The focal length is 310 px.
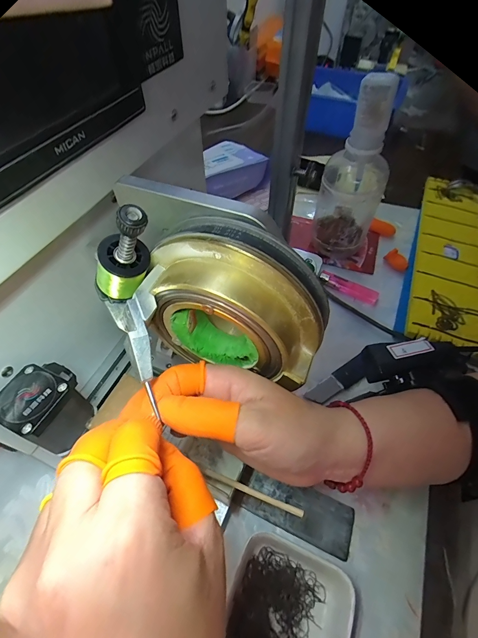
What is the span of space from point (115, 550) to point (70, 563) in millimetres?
12

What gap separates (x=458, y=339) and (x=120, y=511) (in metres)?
0.359

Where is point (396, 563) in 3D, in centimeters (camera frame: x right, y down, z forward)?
(12.2, 19.0, 24.2)

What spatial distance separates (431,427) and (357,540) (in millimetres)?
124

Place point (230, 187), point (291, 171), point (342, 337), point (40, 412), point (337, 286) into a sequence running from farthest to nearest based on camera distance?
1. point (230, 187)
2. point (337, 286)
3. point (342, 337)
4. point (291, 171)
5. point (40, 412)

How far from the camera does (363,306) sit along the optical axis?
0.387 meters

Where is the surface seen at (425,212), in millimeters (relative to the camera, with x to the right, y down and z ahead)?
(272, -154, 453)

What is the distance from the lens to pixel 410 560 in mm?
242

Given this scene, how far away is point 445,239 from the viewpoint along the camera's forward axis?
1.370ft

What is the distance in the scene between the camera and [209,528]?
0.124 metres

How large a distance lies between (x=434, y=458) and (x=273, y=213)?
279 millimetres

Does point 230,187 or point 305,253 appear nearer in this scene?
point 305,253

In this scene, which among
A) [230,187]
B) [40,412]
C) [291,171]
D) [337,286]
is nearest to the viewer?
[40,412]

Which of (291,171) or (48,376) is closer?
(48,376)

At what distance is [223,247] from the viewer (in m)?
0.157

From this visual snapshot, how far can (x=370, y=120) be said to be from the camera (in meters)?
0.323

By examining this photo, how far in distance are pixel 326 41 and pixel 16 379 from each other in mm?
944

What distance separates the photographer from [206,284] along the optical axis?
0.516 feet

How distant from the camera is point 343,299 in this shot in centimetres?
39.7

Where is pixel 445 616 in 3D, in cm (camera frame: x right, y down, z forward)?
(14.9, 21.5, 22.5)

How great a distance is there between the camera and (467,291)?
0.375 metres

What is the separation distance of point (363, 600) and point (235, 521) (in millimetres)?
107
